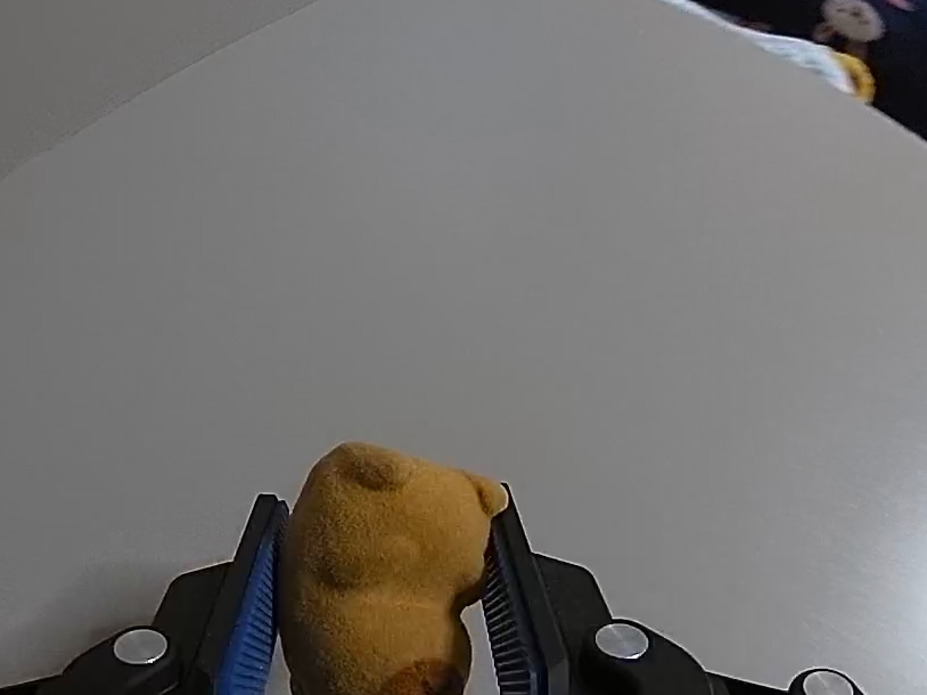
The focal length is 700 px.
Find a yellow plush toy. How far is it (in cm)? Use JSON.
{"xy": [384, 540], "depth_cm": 9.5}
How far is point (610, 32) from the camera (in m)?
0.316
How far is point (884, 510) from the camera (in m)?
0.164
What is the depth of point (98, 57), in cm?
31.0
